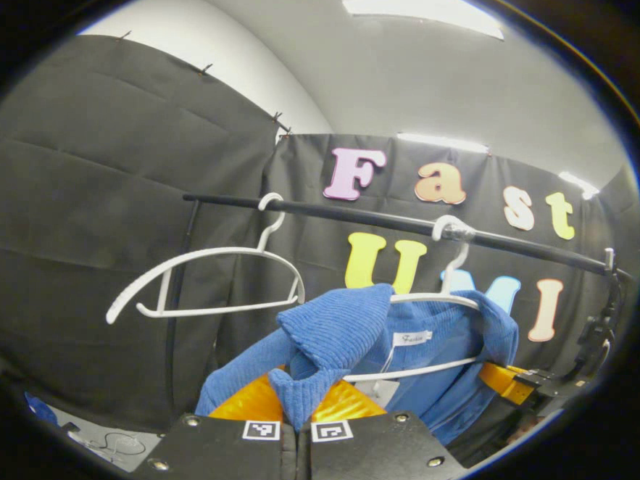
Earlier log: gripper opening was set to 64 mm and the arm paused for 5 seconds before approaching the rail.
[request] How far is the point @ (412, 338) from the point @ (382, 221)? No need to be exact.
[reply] About 157 millimeters
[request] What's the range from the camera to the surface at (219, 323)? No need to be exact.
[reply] About 963 millimeters
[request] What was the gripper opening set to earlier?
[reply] 64 mm
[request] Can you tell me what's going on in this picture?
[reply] A gripper is at a blue garment on a white hanger, which hangs from a dark rail beside an empty hanger, with colourful letters on a black backdrop behind.
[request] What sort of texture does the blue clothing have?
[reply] It has a ribbed texture, like corduroy.
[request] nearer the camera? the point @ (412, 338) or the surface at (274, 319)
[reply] The point @ (412, 338)
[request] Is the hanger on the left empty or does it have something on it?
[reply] It's empty.
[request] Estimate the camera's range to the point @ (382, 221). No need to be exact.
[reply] About 277 millimeters
